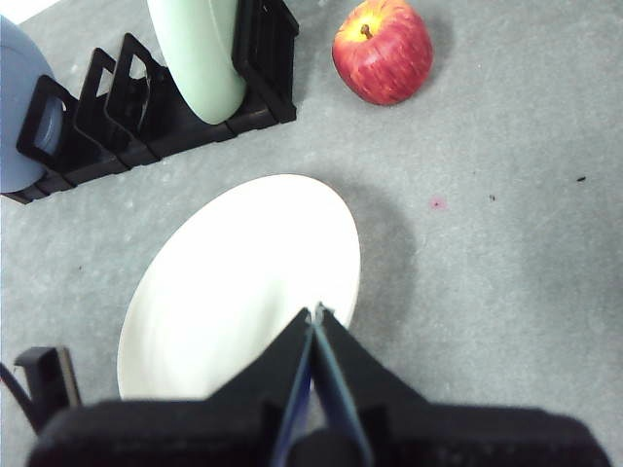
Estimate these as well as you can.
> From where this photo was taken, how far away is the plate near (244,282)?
36.6 cm.
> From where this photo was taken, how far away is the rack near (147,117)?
47.9 cm.
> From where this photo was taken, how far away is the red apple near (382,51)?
31.2 cm.
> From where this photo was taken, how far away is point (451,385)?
26.8 cm.
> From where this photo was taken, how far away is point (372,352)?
29.8 cm.
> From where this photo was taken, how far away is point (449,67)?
35.4 cm.
